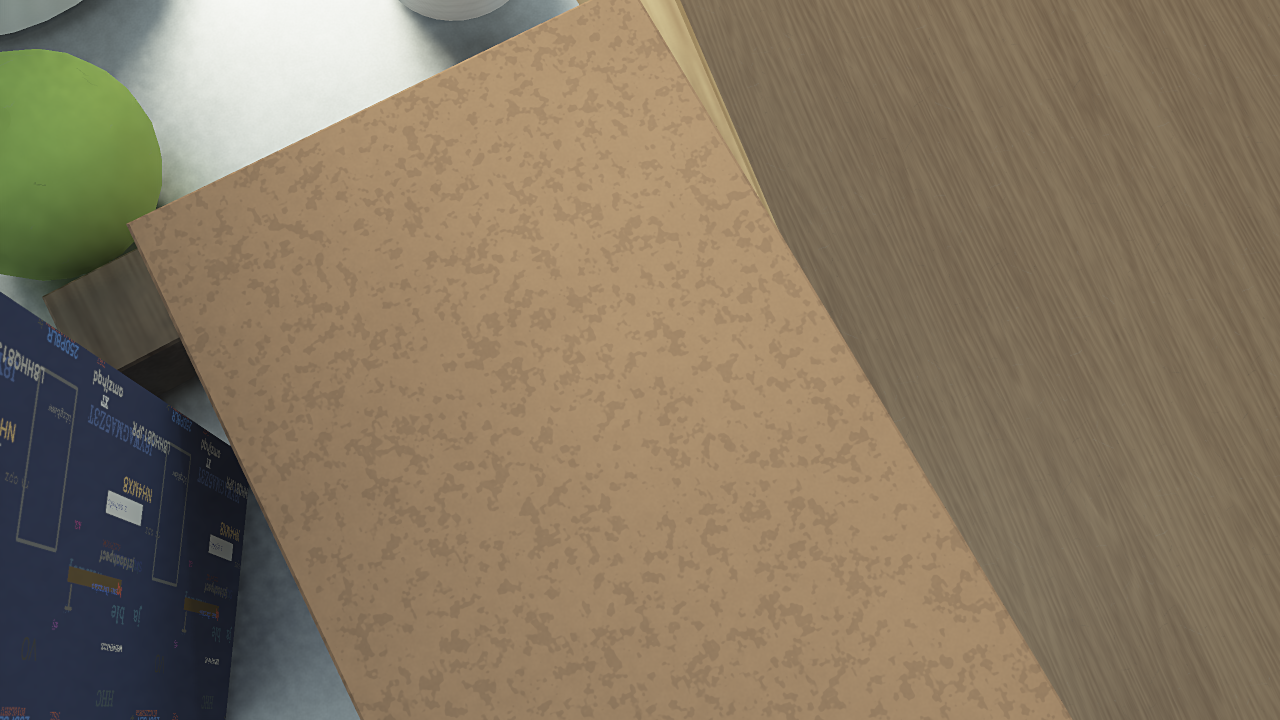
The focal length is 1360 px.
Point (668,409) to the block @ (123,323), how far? 15.7 cm
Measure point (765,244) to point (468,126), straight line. 7.8 cm
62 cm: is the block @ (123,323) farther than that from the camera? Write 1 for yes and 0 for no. 0
